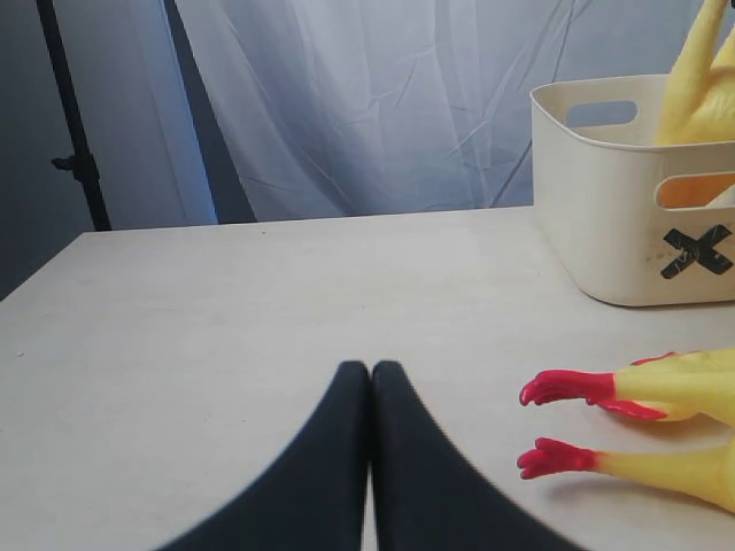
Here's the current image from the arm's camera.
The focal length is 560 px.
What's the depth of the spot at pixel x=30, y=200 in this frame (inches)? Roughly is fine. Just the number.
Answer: 40
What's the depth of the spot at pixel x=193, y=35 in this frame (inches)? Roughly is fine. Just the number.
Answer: 34
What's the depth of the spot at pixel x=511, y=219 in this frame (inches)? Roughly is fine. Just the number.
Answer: 27
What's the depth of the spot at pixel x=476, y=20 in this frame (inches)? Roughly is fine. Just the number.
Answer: 29
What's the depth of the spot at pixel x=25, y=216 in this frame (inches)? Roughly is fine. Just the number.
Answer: 41
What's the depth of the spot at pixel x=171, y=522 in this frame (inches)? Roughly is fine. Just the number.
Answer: 14
